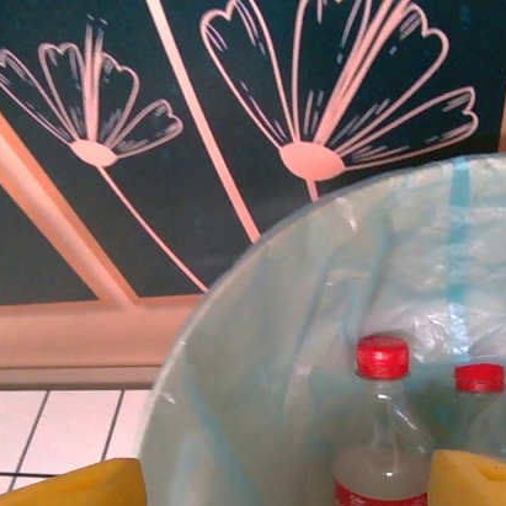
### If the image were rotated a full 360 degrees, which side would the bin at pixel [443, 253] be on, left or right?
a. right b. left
a

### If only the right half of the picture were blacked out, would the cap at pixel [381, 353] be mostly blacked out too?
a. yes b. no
a

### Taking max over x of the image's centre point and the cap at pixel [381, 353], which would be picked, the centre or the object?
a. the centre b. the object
b

